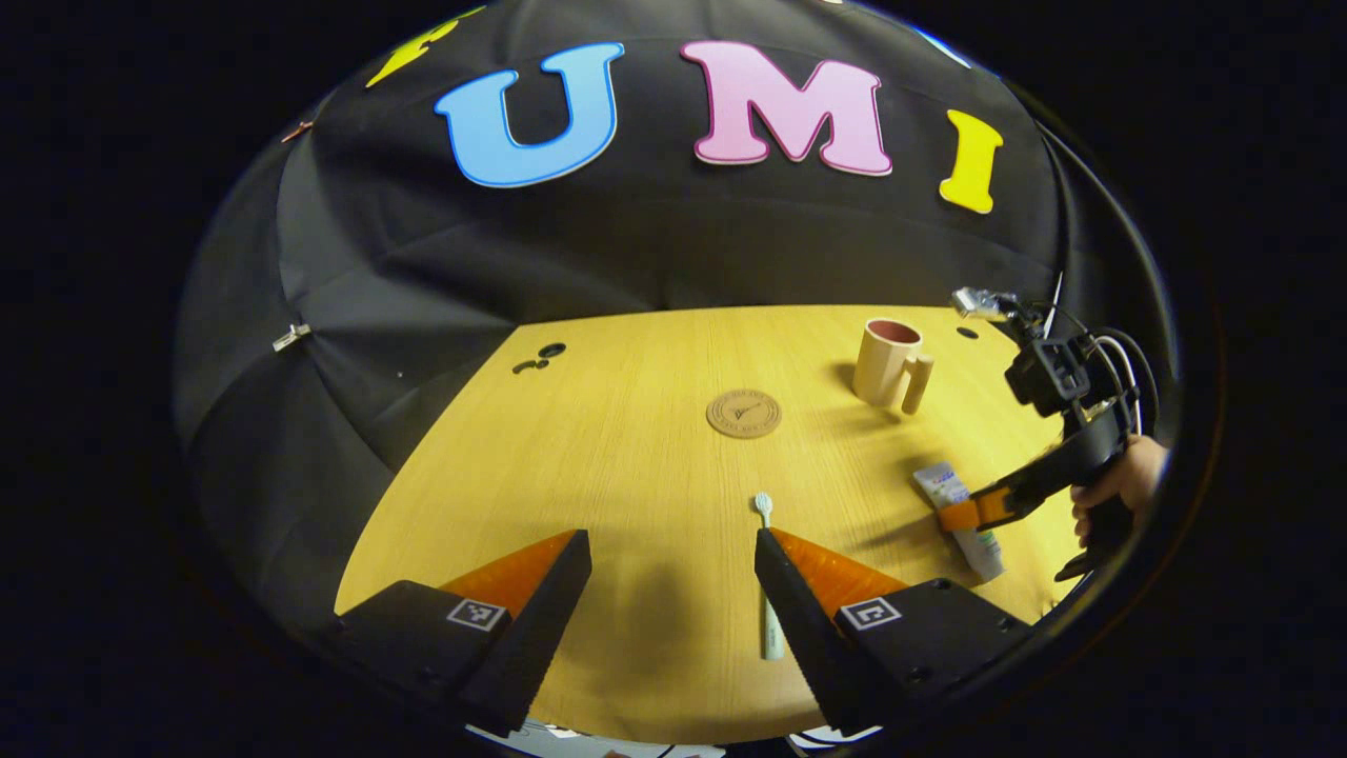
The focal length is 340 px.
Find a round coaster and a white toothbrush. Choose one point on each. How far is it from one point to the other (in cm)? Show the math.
Round coaster: at (741, 412), depth ~ 39.2 cm
White toothbrush: at (769, 635), depth ~ 16.9 cm
Offset in the image plane ~ 16.5 cm
Depth offset = 39.2 - 16.9 = 22.3 cm
Distance = sqrt(offset in the image plane**2 + depth offset**2) = sqrt(16.5**2 + 22.3**2) = 27.7 cm
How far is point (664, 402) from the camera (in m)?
0.43
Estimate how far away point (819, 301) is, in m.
0.63
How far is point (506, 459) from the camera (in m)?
0.35
